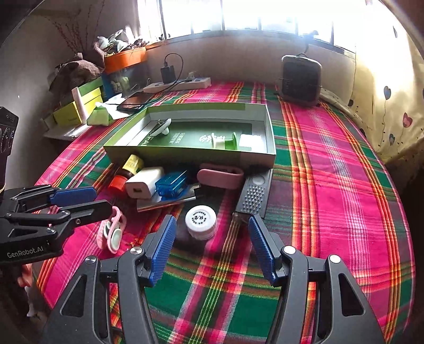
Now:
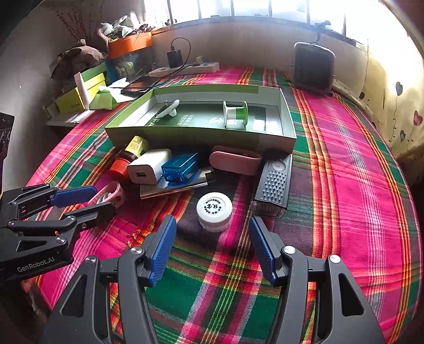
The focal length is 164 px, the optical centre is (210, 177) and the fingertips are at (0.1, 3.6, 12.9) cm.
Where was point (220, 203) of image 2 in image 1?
[206, 214]
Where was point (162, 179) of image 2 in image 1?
[156, 194]
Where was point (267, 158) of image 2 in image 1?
[248, 174]
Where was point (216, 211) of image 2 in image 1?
[201, 222]
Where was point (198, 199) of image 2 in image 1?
[186, 212]
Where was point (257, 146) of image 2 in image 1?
[239, 163]
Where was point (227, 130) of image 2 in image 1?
[213, 149]
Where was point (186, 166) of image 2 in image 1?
[176, 183]
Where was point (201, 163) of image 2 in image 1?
[190, 180]
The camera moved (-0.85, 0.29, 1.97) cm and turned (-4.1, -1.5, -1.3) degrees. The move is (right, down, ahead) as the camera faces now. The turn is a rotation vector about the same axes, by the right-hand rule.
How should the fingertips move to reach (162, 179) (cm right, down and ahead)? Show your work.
In image 1: (156, 194)
Lens distortion: small
Corrected for the turn = (156, 194) rotated by (4.1, 1.5, 1.3) degrees = (161, 181)
Parallax in y = 181 - 179 = 2 px, too small to triangulate
Depth ~ 14.8 cm
Right of the camera ~ -4.5 cm
Down from the camera ~ 0.1 cm
From the fingertips = (right, down, depth) - fingertips = (-4.5, 0.1, 14.8) - (0.1, 3.6, 12.9) = (-4.6, -3.5, 1.9) cm
Between the fingers? no
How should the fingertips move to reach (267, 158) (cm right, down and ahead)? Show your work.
In image 1: (248, 174)
Lens distortion: too large to triangulate
Depth ~ 14.2 cm
Right of the camera ~ 5.1 cm
Down from the camera ~ -1.7 cm
From the fingertips = (right, down, depth) - fingertips = (5.1, -1.7, 14.2) - (0.1, 3.6, 12.9) = (5.0, -5.3, 1.3) cm
Between the fingers? no
